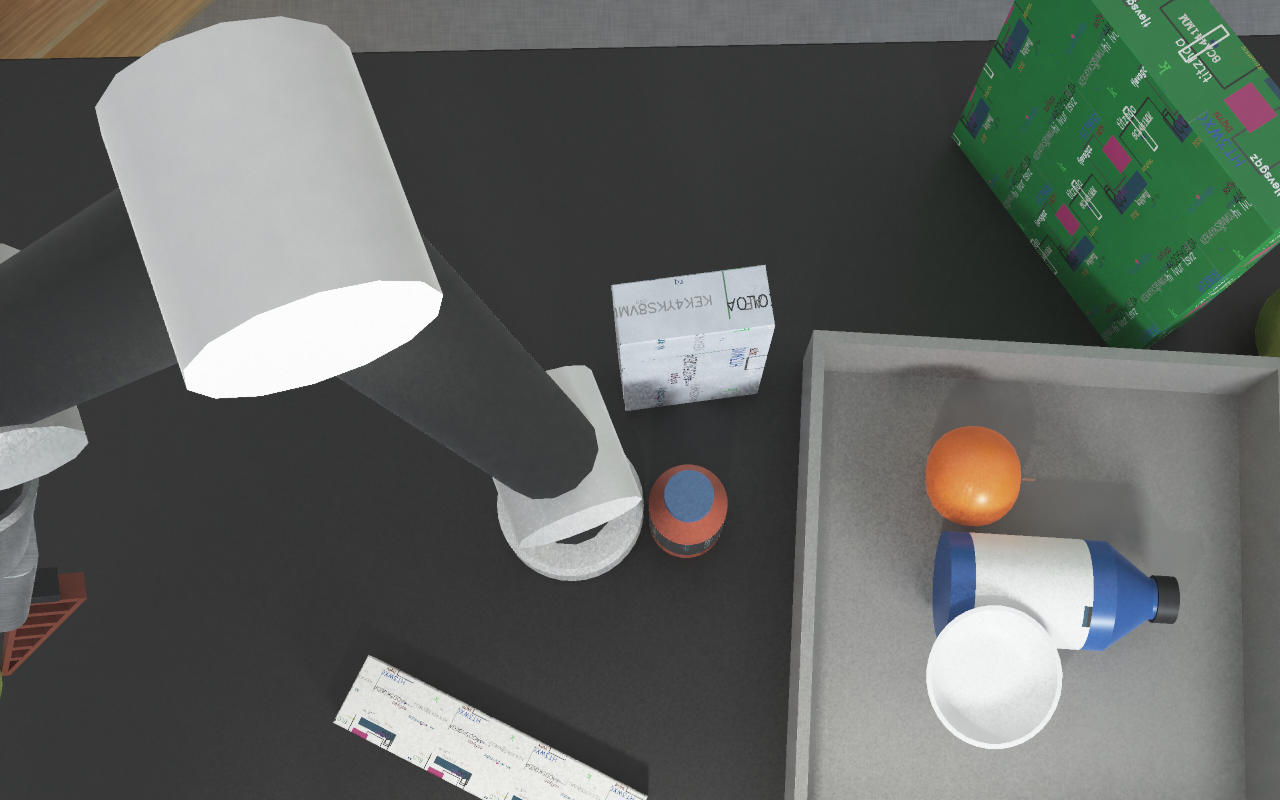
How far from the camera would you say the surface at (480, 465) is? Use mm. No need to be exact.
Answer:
727
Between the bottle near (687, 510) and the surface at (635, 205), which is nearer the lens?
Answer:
bottle near (687, 510)
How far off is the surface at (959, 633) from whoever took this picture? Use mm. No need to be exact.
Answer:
980
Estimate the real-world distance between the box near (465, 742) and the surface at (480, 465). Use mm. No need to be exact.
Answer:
332
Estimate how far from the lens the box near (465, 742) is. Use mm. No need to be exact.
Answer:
1000
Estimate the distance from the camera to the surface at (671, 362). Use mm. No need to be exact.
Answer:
969
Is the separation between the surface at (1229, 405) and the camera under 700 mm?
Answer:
no
